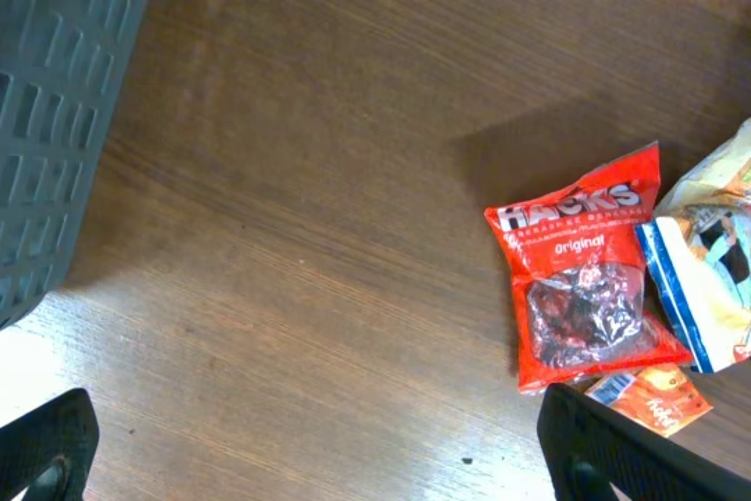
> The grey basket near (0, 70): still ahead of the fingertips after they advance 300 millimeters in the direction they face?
No.
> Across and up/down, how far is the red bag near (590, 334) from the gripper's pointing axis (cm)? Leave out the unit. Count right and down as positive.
+18.4, +11.4
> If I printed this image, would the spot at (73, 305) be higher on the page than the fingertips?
Yes.
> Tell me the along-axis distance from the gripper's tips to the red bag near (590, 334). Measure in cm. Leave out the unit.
18.1
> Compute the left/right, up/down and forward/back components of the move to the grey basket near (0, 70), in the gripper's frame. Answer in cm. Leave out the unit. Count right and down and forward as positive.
-14.1, -5.7, +14.1
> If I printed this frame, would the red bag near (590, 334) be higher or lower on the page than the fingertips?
Higher.
